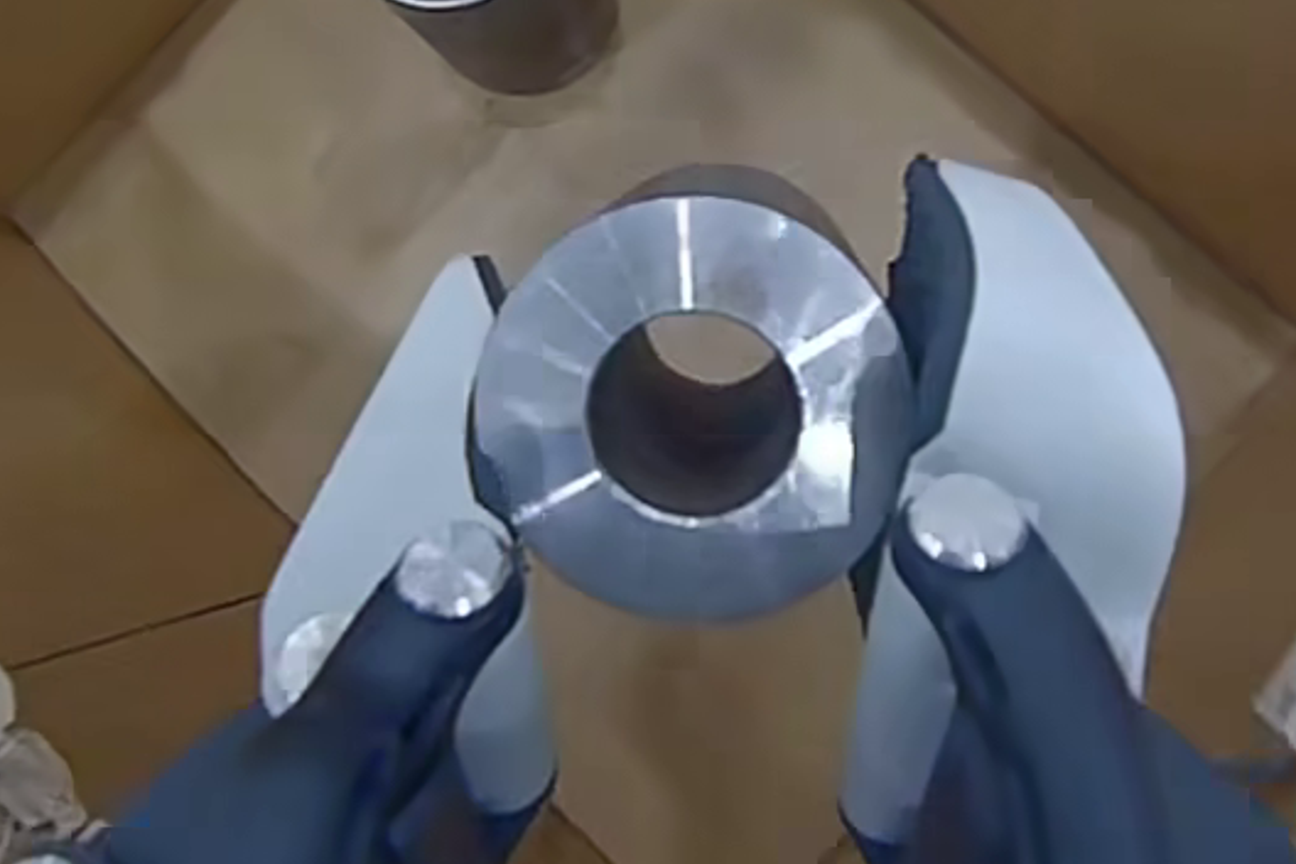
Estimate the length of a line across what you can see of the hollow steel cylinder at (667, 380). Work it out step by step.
Actual size ≈ 3.7 cm
Endpoints: (546, 251), (847, 570)
Size in pixels = √((847 − 546)² + (570 − 251)²) = 439 px
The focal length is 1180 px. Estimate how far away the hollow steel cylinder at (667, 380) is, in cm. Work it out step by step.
Distance = focal length × actual size / size in pixels = 1180 × 3.7 / 439 = 9.9 cm
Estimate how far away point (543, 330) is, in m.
0.100
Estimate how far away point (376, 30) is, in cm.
32.9
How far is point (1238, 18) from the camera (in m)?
0.194
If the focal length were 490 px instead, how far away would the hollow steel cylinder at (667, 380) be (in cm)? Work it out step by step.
Distance = focal length × actual size / size in pixels = 490 × 3.7 / 439 = 4.1 cm
